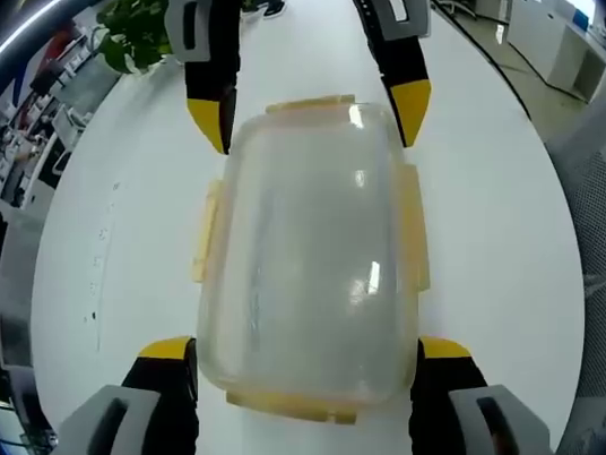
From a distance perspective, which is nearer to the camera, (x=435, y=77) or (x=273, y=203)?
(x=273, y=203)

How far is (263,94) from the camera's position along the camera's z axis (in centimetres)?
27.7

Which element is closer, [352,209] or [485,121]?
[352,209]

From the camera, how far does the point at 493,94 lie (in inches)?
7.57

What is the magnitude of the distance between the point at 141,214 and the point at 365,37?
0.421m

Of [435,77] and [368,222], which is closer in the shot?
[368,222]

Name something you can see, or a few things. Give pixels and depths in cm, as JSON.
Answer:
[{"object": "desk", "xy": [502, 248], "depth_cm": 14.2}, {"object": "food container", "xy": [304, 254], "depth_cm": 13.7}, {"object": "white worktop", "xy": [491, 225], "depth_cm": 15.1}]

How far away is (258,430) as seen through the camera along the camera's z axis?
0.141 metres

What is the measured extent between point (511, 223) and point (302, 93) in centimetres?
26.4

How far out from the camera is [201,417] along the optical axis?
0.506 ft

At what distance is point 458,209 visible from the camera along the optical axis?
0.164 meters

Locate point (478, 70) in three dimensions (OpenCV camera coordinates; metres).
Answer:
(0.241, -0.221, 0.211)

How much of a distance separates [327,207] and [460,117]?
0.191 m

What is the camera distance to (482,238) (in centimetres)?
15.1

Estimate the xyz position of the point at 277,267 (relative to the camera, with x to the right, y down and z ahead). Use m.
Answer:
(-0.015, 0.023, 0.137)

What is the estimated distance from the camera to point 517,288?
0.127m

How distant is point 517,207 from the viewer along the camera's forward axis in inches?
5.80

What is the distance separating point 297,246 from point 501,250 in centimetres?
16.1
